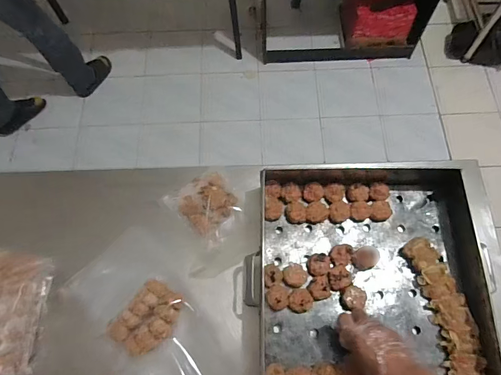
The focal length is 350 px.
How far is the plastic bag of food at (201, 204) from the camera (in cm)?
73.3
